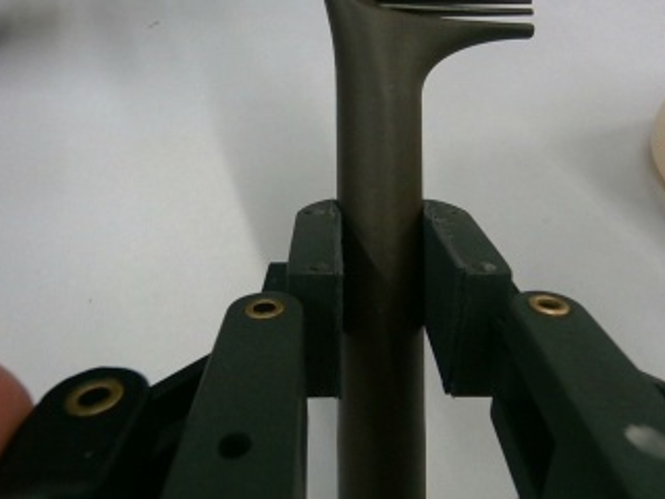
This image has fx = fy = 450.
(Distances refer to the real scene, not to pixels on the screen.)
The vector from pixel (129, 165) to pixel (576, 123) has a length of 8.6 inches.
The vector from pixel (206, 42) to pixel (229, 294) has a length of 7.5 inches.
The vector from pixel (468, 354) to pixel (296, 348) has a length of 1.2 inches.
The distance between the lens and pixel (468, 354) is 3.0 inches.
